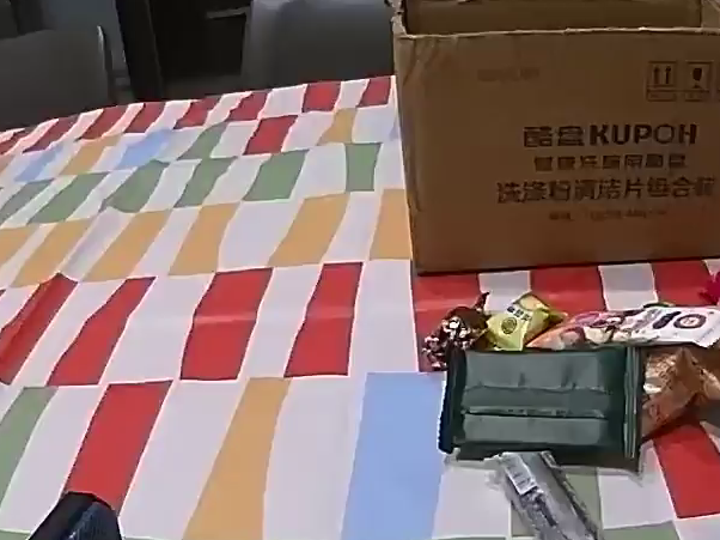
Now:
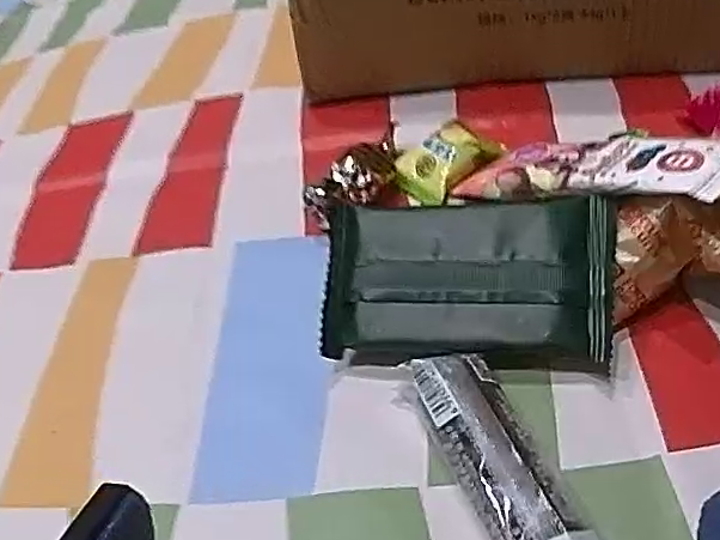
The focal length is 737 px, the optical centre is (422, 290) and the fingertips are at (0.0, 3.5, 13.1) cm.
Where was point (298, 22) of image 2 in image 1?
[414, 212]
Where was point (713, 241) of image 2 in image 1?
[711, 377]
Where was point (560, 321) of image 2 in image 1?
[605, 431]
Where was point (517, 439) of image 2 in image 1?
[574, 503]
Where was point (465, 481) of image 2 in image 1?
[539, 529]
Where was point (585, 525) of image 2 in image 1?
out of view
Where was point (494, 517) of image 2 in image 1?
out of view
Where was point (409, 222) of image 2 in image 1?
[503, 361]
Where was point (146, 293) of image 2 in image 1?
[298, 404]
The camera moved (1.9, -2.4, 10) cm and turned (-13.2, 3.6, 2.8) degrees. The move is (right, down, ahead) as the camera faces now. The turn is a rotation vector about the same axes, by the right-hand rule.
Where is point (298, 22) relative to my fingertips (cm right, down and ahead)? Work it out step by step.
Same point in image 1: (414, 212)
Lens distortion: too large to triangulate
Depth by eye ≈ 31.1 cm
Right of the camera ≈ -5.6 cm
Down from the camera ≈ -12.0 cm
From the fingertips = (right, down, depth) - fingertips = (-5.6, -12.0, 31.1) - (0.0, 3.5, 13.1) = (-5.6, -15.5, 18.0) cm
Between the fingers? no
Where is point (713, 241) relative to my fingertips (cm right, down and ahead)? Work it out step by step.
Same point in image 1: (711, 377)
Lens distortion: too large to triangulate
Depth by eye ≈ 21.2 cm
Right of the camera ≈ 8.9 cm
Down from the camera ≈ -1.5 cm
From the fingertips = (right, down, depth) - fingertips = (8.9, -1.5, 21.2) - (0.0, 3.5, 13.1) = (8.9, -5.0, 8.1) cm
Between the fingers? no
